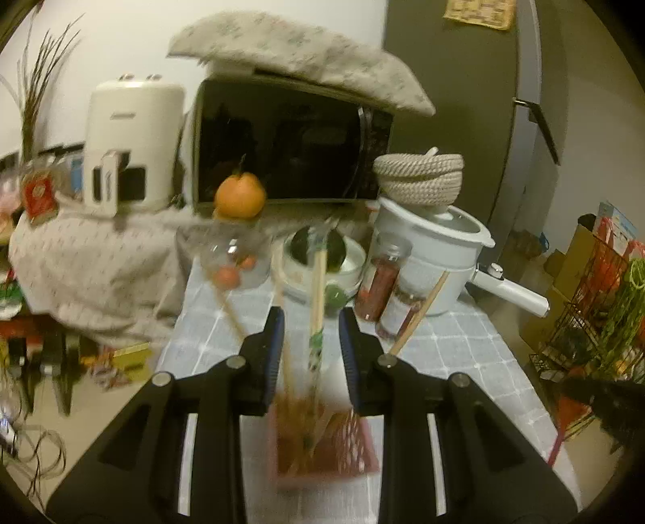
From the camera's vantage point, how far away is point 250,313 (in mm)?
377

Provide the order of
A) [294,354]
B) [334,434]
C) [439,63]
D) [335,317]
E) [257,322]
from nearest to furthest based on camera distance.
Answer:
[334,434]
[294,354]
[257,322]
[335,317]
[439,63]

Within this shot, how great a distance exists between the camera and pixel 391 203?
1.336 feet

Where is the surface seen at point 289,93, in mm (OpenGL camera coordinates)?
(-42, 302, -396)

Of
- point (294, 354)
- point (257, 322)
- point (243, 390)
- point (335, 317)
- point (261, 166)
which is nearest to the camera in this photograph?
point (243, 390)

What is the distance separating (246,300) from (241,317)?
42mm

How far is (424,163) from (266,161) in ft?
0.941

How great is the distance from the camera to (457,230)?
34.4 cm

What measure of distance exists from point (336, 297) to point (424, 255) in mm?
156

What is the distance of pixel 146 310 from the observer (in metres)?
0.465

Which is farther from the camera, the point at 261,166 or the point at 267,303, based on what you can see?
the point at 261,166

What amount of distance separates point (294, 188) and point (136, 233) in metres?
0.341

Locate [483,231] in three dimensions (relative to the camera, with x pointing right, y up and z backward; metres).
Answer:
(0.322, 0.042, -0.382)

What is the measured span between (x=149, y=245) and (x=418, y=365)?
51.7cm

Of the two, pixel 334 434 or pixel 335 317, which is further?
pixel 335 317

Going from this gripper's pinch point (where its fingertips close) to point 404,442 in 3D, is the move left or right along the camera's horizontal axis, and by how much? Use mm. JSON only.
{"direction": "right", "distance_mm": 23}

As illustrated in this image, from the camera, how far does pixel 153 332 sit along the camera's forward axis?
46.3cm

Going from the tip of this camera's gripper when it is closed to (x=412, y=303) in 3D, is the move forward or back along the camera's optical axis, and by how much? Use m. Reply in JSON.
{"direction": "forward", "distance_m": 0.194}

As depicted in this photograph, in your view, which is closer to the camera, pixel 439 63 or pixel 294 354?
pixel 294 354

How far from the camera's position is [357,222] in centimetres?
67.4

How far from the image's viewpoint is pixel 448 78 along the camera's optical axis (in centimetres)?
50.8

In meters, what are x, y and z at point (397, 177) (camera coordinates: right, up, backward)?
(0.143, 0.128, -0.385)

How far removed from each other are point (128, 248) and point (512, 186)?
0.849m

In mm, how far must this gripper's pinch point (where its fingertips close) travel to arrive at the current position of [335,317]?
283

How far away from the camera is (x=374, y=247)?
0.376 metres

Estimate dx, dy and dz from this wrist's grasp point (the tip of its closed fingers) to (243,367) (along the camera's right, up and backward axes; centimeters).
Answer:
(-2.3, -0.4, 5.6)

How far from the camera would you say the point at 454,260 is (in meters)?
0.356
